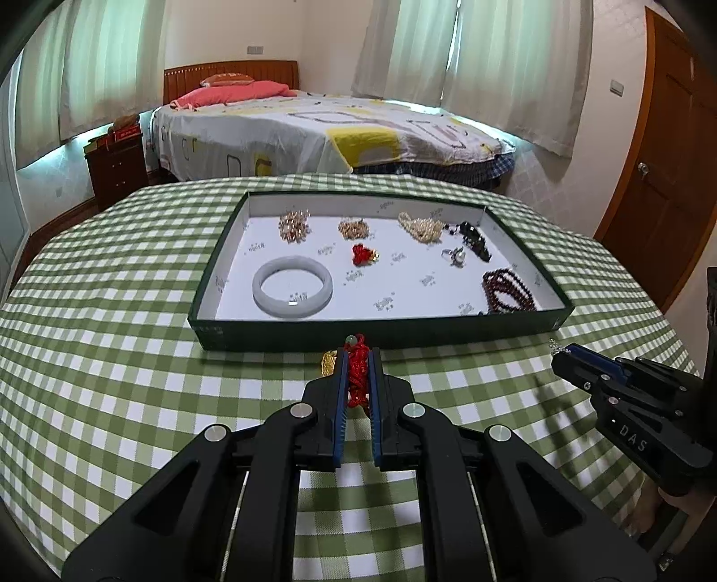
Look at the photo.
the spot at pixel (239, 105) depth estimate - 48 inches.
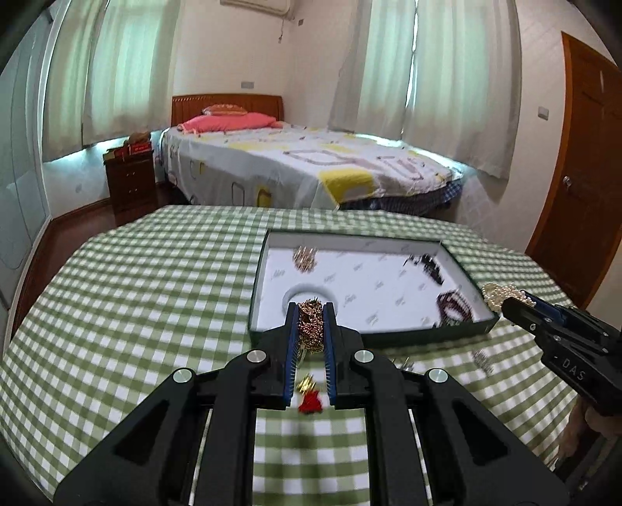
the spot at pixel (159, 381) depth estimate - 7 inches.
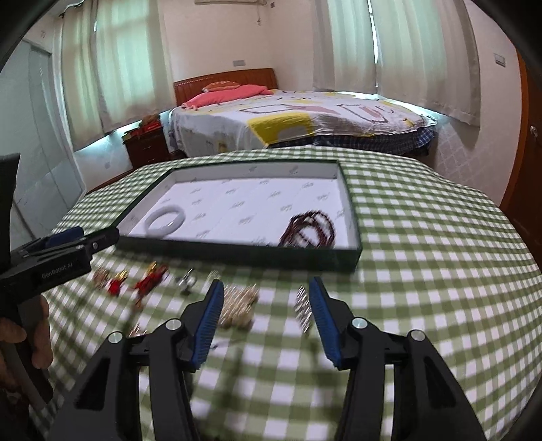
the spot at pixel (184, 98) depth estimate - 76 inches.
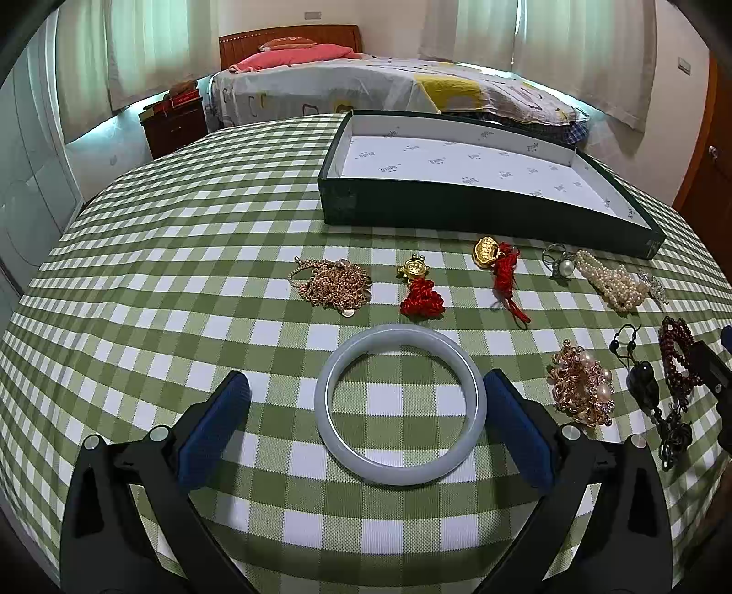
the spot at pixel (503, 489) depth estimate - 3 inches.
